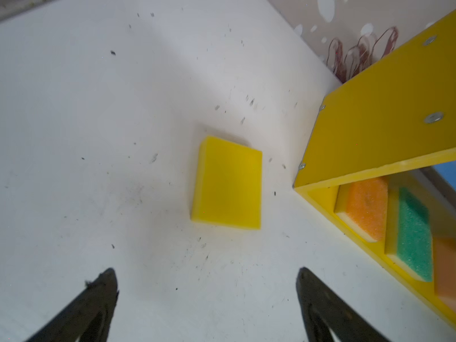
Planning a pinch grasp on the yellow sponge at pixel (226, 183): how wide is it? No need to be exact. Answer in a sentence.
I'd put it at 7 centimetres.
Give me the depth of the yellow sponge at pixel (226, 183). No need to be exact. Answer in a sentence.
Its depth is about 20 centimetres.
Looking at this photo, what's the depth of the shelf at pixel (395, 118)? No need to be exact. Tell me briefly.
About 19 centimetres from the camera.
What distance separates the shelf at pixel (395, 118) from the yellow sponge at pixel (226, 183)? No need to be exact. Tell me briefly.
Somewhere around 18 centimetres.
